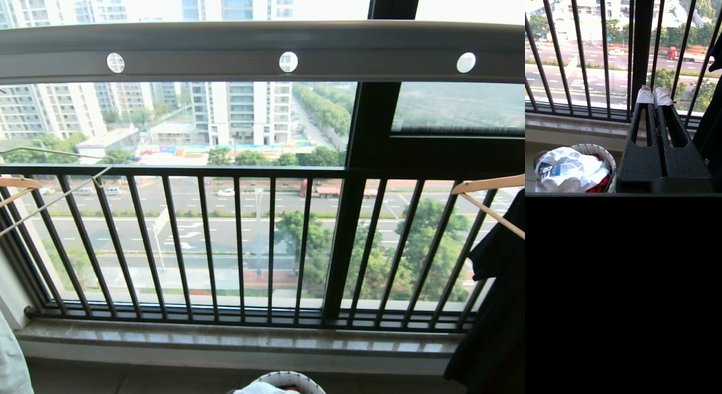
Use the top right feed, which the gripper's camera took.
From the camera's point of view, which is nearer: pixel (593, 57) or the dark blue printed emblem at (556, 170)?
the dark blue printed emblem at (556, 170)
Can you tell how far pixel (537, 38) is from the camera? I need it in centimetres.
94.9 centimetres
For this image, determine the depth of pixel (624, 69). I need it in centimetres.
101.3 centimetres
